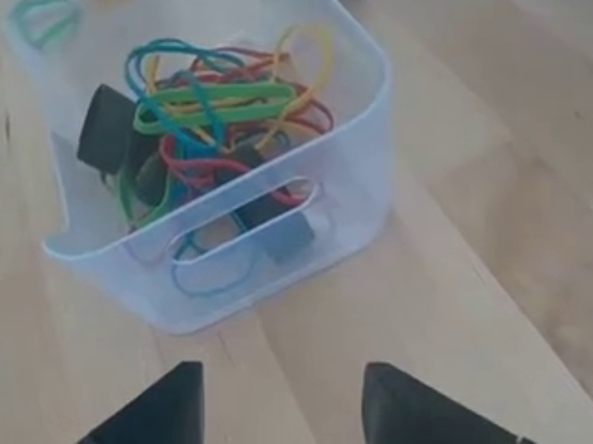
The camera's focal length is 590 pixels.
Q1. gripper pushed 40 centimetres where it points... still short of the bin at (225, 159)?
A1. No.

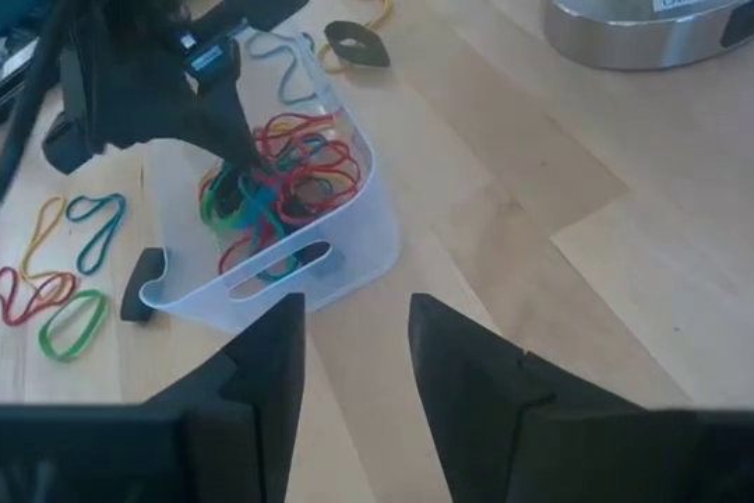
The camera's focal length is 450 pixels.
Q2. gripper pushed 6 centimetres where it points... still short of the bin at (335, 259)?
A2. Yes.

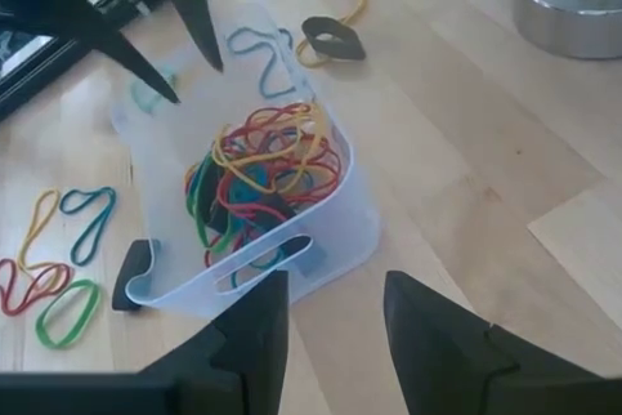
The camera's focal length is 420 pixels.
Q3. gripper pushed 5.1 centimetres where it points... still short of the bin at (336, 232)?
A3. Yes.

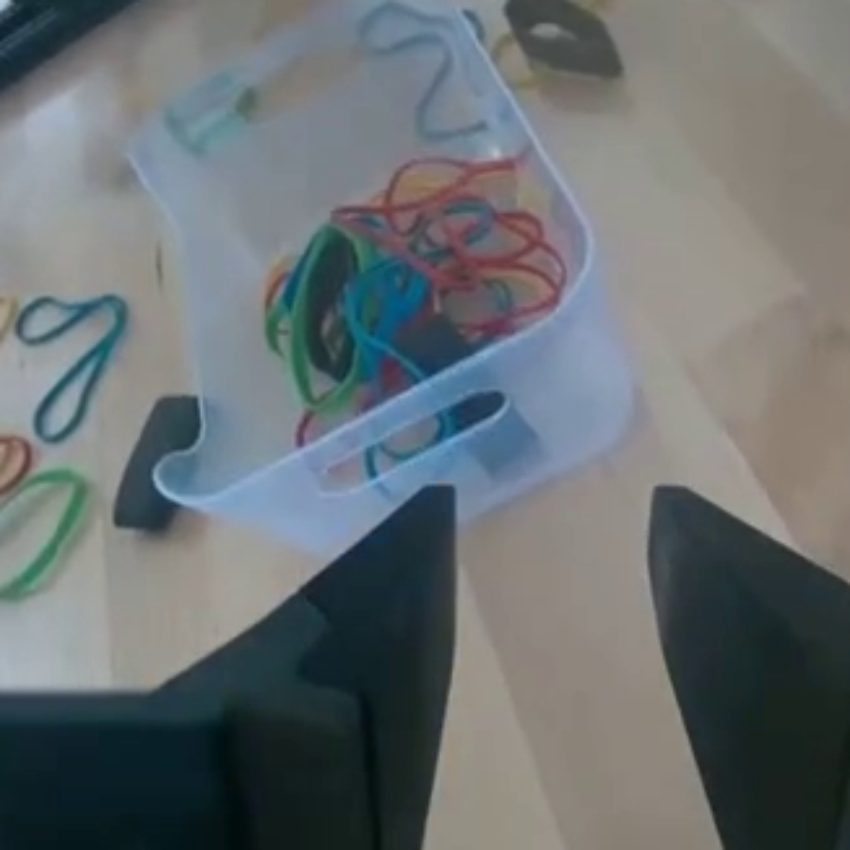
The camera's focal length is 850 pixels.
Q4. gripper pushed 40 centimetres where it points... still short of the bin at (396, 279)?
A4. No.

